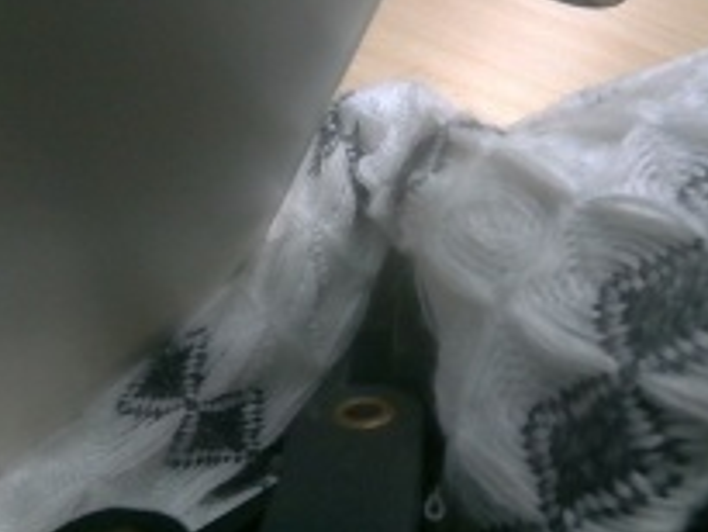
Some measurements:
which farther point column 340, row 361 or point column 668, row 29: Point column 668, row 29
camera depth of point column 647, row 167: 6.7 centimetres
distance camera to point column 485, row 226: 7.5 centimetres
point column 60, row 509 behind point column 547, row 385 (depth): 2.4 centimetres
